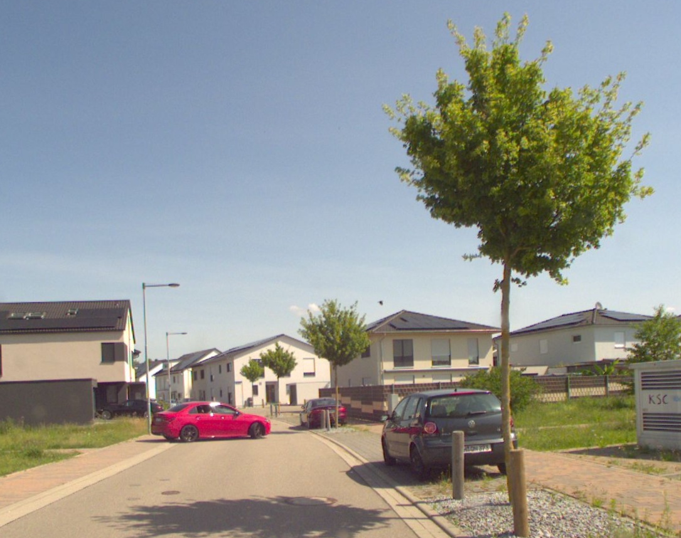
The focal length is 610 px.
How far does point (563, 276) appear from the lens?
7.71m

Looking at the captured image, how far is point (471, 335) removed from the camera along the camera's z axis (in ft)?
163

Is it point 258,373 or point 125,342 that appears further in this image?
point 258,373

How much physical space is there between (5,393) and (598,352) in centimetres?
4426

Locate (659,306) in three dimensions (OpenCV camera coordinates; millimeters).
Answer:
(13624, 1834, 28668)

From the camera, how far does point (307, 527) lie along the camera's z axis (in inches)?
255

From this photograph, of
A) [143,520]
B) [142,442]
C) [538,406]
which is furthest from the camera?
[538,406]

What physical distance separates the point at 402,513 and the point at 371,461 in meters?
5.77

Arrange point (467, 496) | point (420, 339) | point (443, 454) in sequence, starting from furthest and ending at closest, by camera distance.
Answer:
point (420, 339)
point (443, 454)
point (467, 496)

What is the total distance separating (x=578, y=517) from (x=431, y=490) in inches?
108

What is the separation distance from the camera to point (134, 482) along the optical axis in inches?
392

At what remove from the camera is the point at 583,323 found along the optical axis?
51783mm

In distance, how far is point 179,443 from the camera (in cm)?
1960

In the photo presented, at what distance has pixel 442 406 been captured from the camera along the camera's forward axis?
10027mm

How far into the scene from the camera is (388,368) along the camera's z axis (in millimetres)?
46436

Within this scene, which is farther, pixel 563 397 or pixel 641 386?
pixel 563 397

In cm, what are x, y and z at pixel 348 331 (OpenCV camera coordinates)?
(21, 266, 2619)

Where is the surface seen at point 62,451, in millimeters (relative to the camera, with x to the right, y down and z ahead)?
(-7132, 4505, 14275)

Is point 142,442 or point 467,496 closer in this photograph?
point 467,496

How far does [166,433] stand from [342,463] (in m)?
9.03

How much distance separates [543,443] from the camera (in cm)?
1381

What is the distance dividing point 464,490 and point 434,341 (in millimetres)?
40253

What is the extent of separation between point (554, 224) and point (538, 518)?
3072mm
